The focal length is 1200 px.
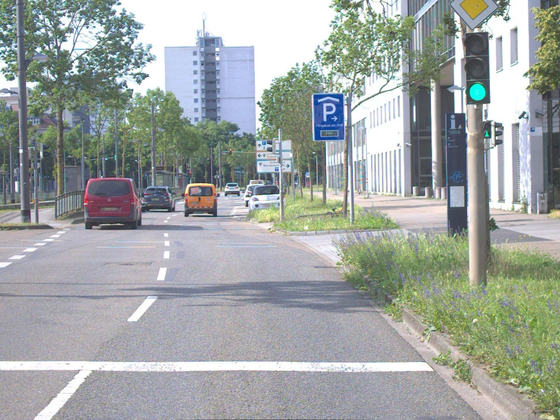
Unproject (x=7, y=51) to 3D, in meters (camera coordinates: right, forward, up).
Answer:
(-12.15, 53.36, 7.04)

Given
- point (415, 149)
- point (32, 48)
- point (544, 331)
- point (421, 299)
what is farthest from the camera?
point (415, 149)

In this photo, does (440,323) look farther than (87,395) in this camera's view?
Yes

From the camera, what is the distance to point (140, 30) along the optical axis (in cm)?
5555

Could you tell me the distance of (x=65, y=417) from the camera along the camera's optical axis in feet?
26.4

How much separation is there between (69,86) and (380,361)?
41.8m

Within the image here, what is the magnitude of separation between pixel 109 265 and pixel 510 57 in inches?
1098

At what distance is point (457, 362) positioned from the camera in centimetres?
974

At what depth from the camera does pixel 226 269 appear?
858 inches

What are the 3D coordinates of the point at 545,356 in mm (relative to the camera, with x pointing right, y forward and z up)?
(1876, 8506, -1026)

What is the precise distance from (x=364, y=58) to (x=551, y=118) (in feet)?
22.3

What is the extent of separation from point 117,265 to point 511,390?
50.8ft

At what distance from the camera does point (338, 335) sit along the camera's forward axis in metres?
12.3

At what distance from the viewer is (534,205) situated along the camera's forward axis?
138 ft

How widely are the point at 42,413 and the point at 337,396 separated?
216cm

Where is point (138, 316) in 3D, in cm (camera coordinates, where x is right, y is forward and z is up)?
(-165, 1395, -123)

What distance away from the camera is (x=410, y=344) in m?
11.6

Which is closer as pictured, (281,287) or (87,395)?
(87,395)

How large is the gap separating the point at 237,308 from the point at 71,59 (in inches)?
1496

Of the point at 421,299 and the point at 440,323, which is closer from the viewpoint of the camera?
the point at 440,323

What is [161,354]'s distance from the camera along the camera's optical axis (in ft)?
35.6

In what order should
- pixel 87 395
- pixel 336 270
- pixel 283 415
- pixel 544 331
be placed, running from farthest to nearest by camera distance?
pixel 336 270 > pixel 544 331 > pixel 87 395 > pixel 283 415

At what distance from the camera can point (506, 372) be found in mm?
8815
